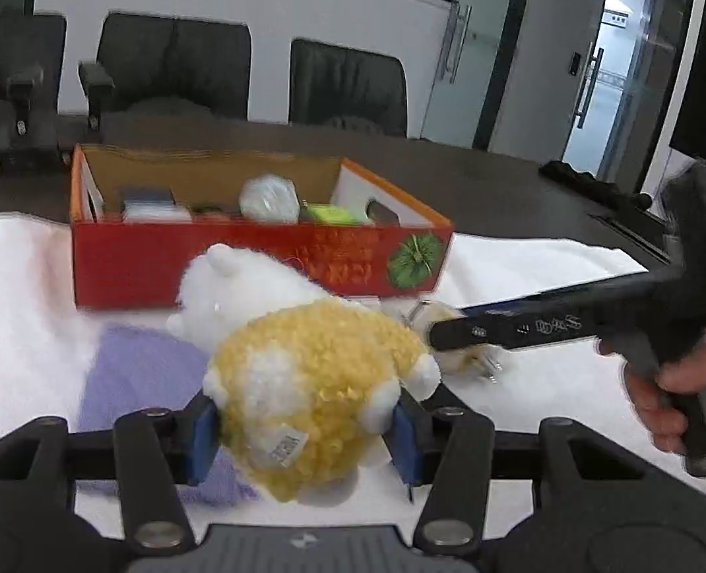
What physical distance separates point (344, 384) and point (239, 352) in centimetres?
2.9

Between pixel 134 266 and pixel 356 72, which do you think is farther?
pixel 356 72

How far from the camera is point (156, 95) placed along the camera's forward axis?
1.29 meters

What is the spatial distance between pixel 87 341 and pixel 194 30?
1.32 m

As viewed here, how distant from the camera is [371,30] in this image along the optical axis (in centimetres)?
291.2

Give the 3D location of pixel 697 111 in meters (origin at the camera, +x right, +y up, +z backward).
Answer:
(1.874, 0.900, -2.039)

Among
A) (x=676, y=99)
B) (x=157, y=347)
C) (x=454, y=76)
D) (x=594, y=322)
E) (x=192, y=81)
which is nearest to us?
(x=594, y=322)

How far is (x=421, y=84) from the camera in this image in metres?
3.26

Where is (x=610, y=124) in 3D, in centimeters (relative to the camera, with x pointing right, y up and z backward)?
(257.0, 155.5, -419.1)

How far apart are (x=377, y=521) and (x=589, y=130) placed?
4.74 m

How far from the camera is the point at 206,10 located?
8.055 feet

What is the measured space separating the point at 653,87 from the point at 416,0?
2580mm

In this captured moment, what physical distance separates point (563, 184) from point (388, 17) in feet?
7.41

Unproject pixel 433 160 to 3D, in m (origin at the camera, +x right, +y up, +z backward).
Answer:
(0.180, 0.276, -1.055)

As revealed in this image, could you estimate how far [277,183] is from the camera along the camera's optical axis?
0.49m

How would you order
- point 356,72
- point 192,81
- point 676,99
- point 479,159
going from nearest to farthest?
point 479,159, point 192,81, point 356,72, point 676,99

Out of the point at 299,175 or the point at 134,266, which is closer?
the point at 134,266

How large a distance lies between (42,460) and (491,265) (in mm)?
567

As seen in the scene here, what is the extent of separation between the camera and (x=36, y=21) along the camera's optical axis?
3.529ft

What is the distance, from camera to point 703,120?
2.02 m

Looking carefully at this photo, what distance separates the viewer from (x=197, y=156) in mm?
514

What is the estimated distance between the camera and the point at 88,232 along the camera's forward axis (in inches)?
11.24

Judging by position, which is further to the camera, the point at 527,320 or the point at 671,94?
the point at 671,94
